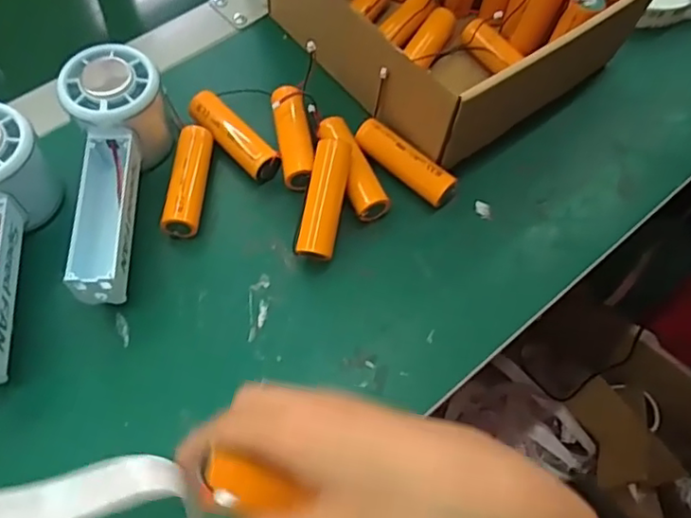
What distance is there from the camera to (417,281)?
0.37 metres

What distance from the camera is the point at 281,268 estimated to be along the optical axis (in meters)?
0.36

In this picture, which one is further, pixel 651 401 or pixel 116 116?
pixel 651 401

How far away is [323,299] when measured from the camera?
0.36 m

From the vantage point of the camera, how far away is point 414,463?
19.7cm

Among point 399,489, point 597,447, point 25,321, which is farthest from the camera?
point 597,447

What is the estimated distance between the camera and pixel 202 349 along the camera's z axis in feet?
1.11

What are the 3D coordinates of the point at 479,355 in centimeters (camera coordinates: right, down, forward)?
(7.7, 5.6, 34.6)

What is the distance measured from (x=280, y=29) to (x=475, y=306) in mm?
259

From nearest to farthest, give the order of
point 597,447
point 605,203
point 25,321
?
point 25,321 < point 605,203 < point 597,447

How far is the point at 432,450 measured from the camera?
198 mm

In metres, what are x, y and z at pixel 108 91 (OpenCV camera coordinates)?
(-0.137, -0.097, 0.344)

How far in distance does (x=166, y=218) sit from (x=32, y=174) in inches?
3.48

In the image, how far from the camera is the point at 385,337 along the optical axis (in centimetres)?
34.8

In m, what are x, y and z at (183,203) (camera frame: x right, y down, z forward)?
(-0.099, -0.034, 0.361)

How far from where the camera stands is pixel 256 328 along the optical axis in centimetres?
34.5

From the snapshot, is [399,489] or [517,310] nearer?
[399,489]

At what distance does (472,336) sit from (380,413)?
155 millimetres

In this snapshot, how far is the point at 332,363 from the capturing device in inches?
13.29

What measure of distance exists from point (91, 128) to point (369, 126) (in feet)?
0.56

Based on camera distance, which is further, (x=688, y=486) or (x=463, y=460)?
(x=688, y=486)

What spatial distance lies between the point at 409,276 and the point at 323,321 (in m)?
0.06

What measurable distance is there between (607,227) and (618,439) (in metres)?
0.49
